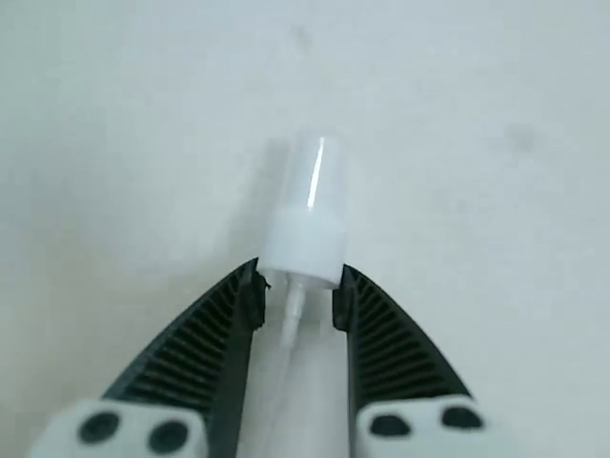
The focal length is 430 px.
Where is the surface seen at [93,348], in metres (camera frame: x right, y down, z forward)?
(-0.079, 0.043, 0.155)

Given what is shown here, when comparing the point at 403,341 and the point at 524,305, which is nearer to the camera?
the point at 403,341

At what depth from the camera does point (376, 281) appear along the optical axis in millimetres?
147

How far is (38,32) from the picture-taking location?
0.175m

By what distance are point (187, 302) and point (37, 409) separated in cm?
6.6

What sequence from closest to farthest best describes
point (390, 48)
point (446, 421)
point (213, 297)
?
point (446, 421) → point (213, 297) → point (390, 48)

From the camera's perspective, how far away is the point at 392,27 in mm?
162

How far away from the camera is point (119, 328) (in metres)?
0.156

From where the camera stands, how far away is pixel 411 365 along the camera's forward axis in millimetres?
93

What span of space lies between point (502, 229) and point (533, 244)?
11 millimetres

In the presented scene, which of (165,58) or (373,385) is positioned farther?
(165,58)

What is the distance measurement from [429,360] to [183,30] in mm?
152

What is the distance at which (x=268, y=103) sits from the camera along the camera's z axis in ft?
0.532

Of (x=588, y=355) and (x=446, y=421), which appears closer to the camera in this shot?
(x=446, y=421)

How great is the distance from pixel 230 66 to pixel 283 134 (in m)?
0.035

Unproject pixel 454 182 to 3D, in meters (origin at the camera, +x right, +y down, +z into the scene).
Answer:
(0.050, -0.016, 0.152)

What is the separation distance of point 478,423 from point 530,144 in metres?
0.110

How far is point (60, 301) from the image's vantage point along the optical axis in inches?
6.25

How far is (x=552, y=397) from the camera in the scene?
0.138 meters

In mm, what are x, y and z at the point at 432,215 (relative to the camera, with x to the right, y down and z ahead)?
(42, -5, 150)

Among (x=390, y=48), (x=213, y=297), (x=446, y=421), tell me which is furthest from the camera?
(x=390, y=48)

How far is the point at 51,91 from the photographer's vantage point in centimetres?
17.0

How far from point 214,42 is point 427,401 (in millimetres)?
149
